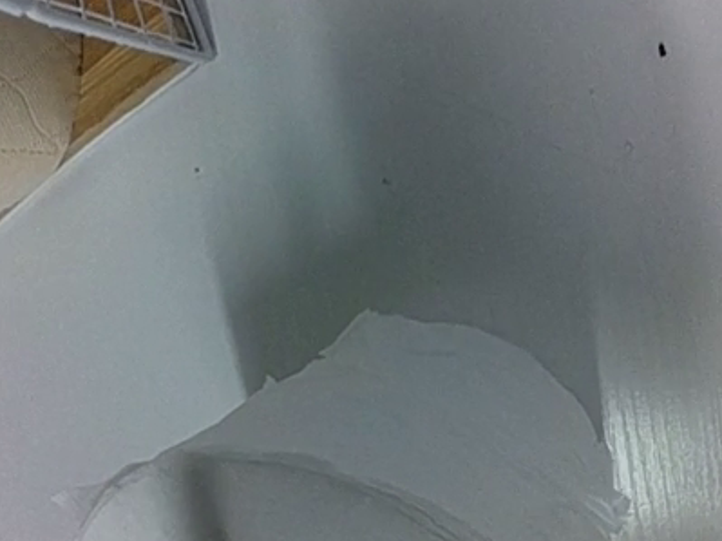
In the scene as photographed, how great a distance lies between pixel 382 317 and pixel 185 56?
0.10m

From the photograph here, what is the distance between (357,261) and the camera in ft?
0.61

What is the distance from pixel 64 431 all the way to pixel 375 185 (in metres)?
0.17

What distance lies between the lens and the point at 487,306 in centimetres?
17.4

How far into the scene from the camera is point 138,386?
0.729ft

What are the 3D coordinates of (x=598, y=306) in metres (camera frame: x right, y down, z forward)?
(0.065, 0.010, 0.163)

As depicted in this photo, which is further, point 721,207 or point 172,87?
point 172,87

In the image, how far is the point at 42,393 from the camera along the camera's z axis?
244 millimetres

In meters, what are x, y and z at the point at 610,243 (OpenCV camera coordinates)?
(0.068, -0.008, 0.160)

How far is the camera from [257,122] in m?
0.19

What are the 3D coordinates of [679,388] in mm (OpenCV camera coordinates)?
(89, 33, 156)

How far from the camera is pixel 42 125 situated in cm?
19.2

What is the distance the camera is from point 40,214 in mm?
232

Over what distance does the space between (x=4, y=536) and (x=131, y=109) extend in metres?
0.23

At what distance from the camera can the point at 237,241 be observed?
0.20 meters

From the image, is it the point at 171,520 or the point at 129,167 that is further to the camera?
the point at 129,167

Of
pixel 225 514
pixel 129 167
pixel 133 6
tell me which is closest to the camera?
pixel 225 514

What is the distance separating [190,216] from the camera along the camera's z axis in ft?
0.67

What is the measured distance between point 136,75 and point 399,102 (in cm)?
9.0

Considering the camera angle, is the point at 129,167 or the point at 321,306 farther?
the point at 129,167

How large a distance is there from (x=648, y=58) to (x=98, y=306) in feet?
0.68

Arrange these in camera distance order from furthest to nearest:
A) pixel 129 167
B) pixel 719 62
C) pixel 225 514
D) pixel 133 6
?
pixel 129 167, pixel 133 6, pixel 719 62, pixel 225 514

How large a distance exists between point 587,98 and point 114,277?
17.2 centimetres
